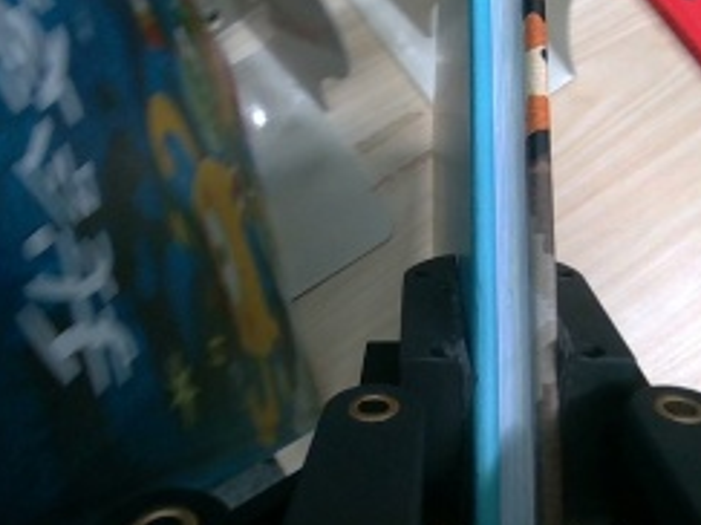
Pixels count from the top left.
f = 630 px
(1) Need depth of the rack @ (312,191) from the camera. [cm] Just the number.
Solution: 36.5
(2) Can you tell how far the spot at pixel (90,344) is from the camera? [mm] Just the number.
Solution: 128
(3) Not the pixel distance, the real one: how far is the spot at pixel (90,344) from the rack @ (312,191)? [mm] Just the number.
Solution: 245
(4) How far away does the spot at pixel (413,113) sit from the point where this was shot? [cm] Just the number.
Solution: 37.1
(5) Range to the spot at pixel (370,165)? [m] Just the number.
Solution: 0.367
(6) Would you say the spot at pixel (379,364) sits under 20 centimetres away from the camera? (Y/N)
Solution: Y
